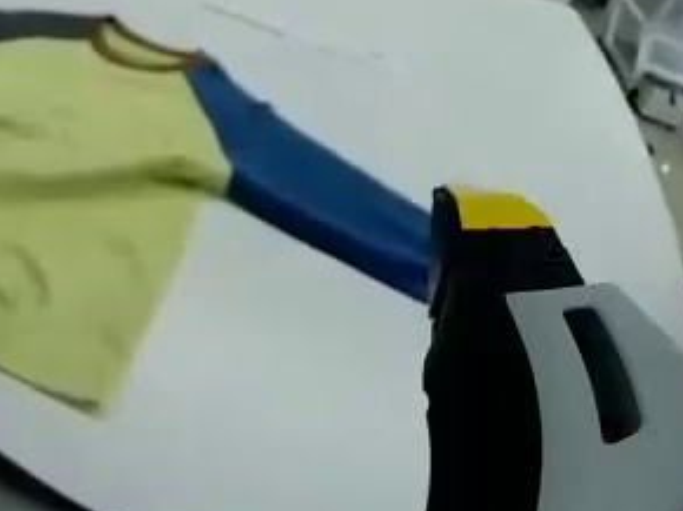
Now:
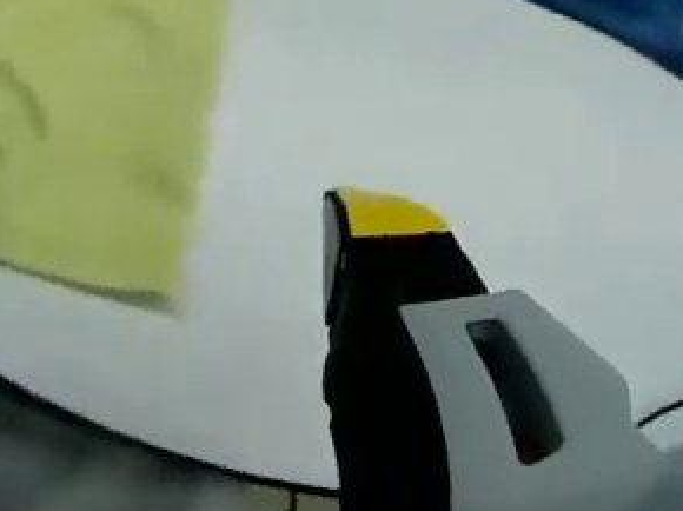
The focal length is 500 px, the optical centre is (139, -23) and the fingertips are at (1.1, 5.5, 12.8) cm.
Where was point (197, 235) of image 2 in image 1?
[127, 378]
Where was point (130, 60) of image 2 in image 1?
[112, 272]
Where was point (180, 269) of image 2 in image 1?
[111, 392]
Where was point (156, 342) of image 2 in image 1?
[86, 433]
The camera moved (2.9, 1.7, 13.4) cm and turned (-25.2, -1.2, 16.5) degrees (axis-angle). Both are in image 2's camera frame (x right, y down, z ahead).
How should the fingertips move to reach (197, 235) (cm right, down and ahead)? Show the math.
In image 1: (127, 378)
Lens distortion: too large to triangulate
Estimated depth ≈ 16.6 cm
Right of the camera ≈ 2.1 cm
Down from the camera ≈ 9.6 cm
Offset = (right, down, depth) - fingertips = (2.1, 9.6, 16.6) - (1.1, 5.5, 12.8) = (1.0, 4.1, 3.8) cm
Is that point where the fingertips would close? no
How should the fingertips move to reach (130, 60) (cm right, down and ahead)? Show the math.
In image 1: (112, 272)
Lens distortion: too large to triangulate
Estimated depth ≈ 21.8 cm
Right of the camera = (x - centre x) * depth / focal length = (130 - 139) * 21.8 / 500 = -0.4 cm
Down from the camera = (y - centre y) * depth / focal length = (60 - (-23)) * 21.8 / 500 = 3.6 cm
Offset = (right, down, depth) - fingertips = (-0.4, 3.6, 21.8) - (1.1, 5.5, 12.8) = (-1.5, -1.9, 9.0) cm
Is that point where the fingertips would close? no
